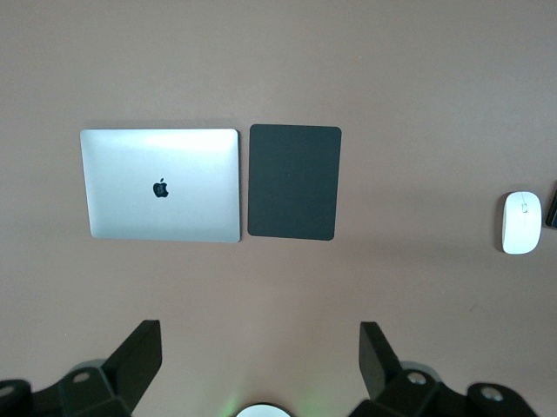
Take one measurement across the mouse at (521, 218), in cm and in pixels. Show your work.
True size ≈ 11.3 cm
Edge pixels: (521, 191), (521, 254)
Apparent size = 254 - 191 = 63 px
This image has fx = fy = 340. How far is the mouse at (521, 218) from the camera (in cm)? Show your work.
Depth = focal length · true size / apparent size = 340 · 11.3 / 63 = 61.0 cm
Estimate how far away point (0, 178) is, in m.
0.67
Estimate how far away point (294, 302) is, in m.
0.67
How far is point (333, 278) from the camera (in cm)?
65.0
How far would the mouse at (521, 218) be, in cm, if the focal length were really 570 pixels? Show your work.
Depth = focal length · true size / apparent size = 570 · 11.3 / 63 = 102.2 cm
